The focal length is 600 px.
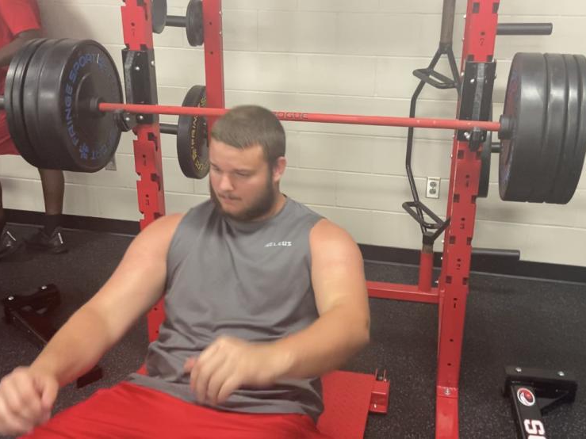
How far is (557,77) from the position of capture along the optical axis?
146 cm

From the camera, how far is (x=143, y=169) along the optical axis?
2.00 metres

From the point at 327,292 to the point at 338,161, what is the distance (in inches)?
68.0

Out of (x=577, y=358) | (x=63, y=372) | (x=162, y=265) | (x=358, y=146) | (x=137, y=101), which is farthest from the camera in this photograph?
(x=358, y=146)

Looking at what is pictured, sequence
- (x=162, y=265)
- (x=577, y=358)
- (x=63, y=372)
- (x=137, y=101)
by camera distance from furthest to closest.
1. (x=577, y=358)
2. (x=137, y=101)
3. (x=162, y=265)
4. (x=63, y=372)

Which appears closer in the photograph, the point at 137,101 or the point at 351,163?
the point at 137,101

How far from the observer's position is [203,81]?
120 inches

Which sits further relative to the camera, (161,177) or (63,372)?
(161,177)

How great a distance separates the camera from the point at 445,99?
107 inches

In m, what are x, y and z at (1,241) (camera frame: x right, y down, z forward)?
(-1.56, 0.12, 3.25)

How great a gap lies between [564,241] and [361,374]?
53.9 inches

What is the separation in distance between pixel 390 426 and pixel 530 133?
1.05 m

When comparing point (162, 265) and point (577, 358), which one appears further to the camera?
point (577, 358)

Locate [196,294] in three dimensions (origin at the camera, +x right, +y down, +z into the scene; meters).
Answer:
(-0.23, 0.18, 1.41)

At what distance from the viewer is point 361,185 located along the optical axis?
3.01 metres

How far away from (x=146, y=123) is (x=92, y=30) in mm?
1425

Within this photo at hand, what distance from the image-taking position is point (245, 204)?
1391mm

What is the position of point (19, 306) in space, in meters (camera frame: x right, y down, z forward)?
(-1.13, 0.36, 2.51)

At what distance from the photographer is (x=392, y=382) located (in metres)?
2.19

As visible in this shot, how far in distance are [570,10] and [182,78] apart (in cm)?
182

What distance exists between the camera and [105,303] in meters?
1.39

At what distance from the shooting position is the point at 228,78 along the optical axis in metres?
2.98

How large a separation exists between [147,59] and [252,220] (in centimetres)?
79
